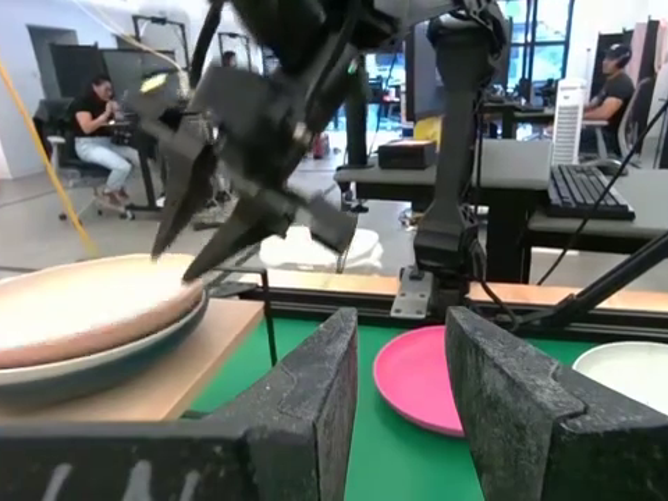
Give a pixel on the dark teal plate, and its distance along the optical axis in centimeters.

85,376, 27.5 cm

Tell which is farther away: the spot at 228,295 or the spot at 377,336.

The spot at 228,295.

What is the direct line distance between the spot at 464,269 and the spot at 397,280?

17.2 cm.

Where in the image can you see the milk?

Not in frame.

